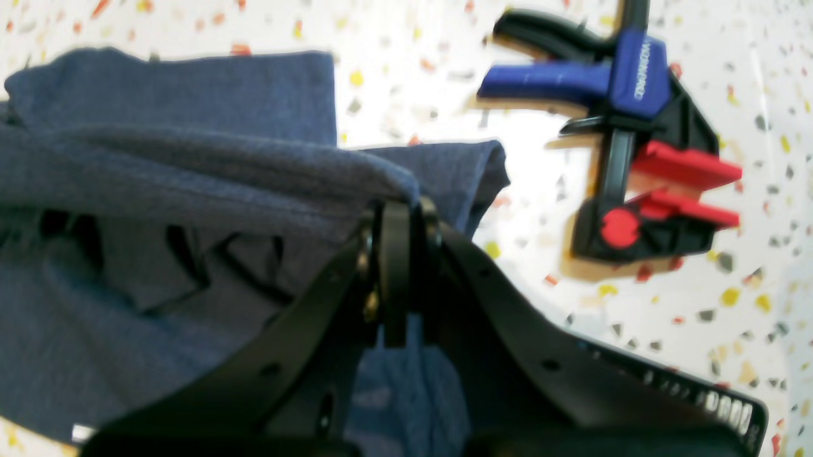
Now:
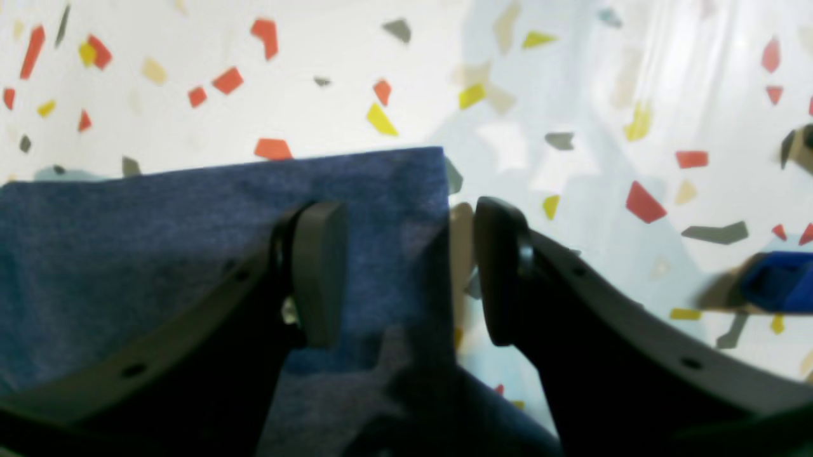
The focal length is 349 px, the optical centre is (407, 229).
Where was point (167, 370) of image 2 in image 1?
on the gripper
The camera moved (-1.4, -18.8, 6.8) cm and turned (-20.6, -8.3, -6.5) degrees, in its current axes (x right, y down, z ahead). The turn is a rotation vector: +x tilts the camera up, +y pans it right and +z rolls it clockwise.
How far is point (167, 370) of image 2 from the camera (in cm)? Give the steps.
Same point in image 1: it moves with the camera, so can't triangulate
Estimated depth ~ 5.3 cm
